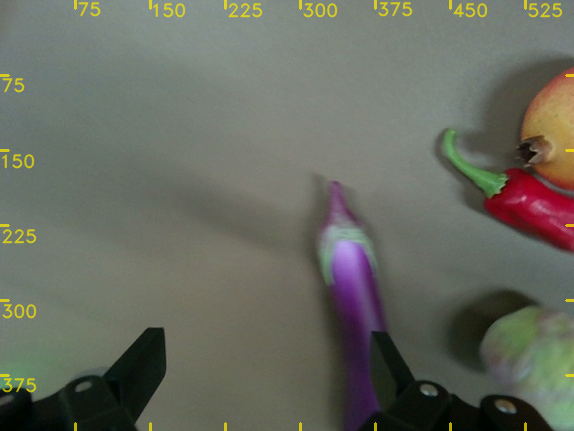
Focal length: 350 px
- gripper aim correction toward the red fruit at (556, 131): 15.5 cm right; 10.7 cm up.
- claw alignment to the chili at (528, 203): 15.8 cm right; 6.7 cm up.
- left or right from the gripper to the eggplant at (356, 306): Right.
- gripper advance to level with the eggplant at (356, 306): 7.7 cm.
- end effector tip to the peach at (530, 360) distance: 17.1 cm.
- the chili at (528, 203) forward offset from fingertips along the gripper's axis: 5.5 cm.
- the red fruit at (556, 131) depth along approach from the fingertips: 3.2 cm.
